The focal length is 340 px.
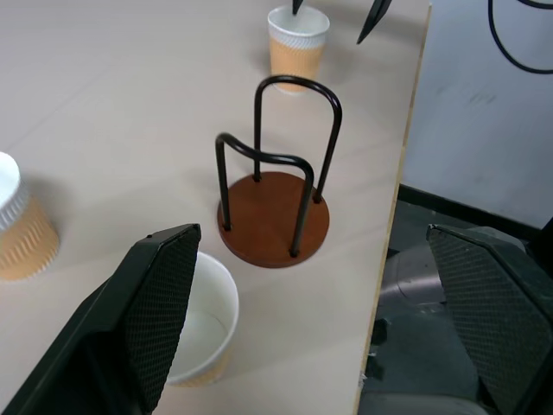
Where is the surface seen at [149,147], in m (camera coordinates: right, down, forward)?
(-0.136, -0.066, 0.364)

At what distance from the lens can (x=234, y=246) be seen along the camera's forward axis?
0.30 metres

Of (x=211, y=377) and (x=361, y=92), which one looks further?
(x=361, y=92)

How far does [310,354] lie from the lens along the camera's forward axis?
10.19 inches

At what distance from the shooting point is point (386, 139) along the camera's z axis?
15.57 inches

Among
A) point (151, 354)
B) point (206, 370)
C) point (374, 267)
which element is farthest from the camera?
point (374, 267)

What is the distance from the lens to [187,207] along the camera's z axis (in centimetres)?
32.2

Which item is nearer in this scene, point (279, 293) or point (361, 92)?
point (279, 293)

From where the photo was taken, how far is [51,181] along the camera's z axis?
332mm

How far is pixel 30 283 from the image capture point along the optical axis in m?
0.27

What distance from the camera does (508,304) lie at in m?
0.07

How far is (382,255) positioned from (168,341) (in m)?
0.26

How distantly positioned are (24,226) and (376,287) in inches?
10.93

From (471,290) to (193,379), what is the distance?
156 millimetres

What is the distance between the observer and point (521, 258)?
7.4 cm

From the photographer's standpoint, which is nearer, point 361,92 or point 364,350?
point 364,350

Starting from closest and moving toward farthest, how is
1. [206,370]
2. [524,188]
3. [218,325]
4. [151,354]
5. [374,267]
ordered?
[151,354], [206,370], [218,325], [374,267], [524,188]

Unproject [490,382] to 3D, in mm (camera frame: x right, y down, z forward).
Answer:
(47, 38, 74)

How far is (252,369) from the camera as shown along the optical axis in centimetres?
24.8

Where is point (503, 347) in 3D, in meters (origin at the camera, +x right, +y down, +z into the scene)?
(0.048, 0.029, 0.071)

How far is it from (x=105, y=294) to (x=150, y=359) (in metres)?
0.02

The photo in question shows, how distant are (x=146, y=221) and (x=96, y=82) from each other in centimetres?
23.0

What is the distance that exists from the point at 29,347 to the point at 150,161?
192mm
